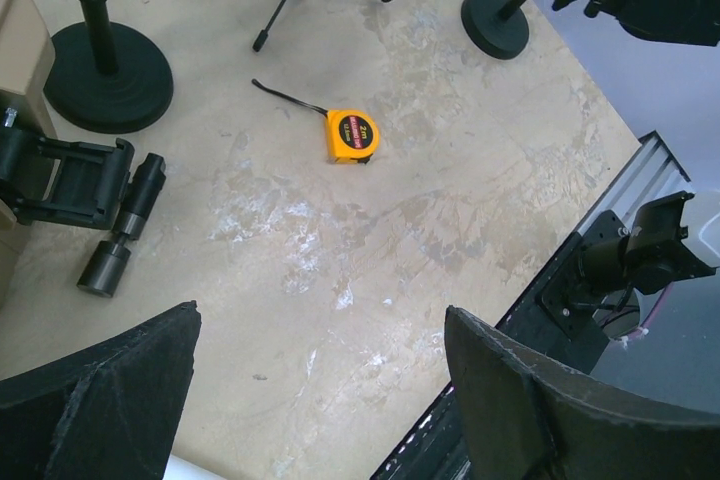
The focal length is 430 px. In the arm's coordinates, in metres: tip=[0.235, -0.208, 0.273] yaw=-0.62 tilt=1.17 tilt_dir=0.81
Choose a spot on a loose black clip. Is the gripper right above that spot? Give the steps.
Loose black clip: at (66, 183)
Where the gripper would land: (237, 354)
Offset right in the picture ≈ -0.120 m
Offset up in the picture ≈ 0.086 m
Picture right, in the arm's axes = (cos(yaw), sin(yaw)) = (cos(-0.62), sin(-0.62)) = (0.814, -0.581)
Picture up, in the arm's axes = (-sin(yaw), cos(yaw)) = (0.581, 0.814)
Move = offset right × picture right + offset up × picture up = -0.120 × (0.814, -0.581) + 0.086 × (0.581, 0.814) = (-0.048, 0.140) m
New position = tip + move = (0.235, -0.208) + (-0.048, 0.140) = (0.187, -0.068) m
Length of the move = √((-0.048)² + 0.140²) = 0.148 m
Lined up (within 0.02 m)? 0.148 ≥ 0.02, so no
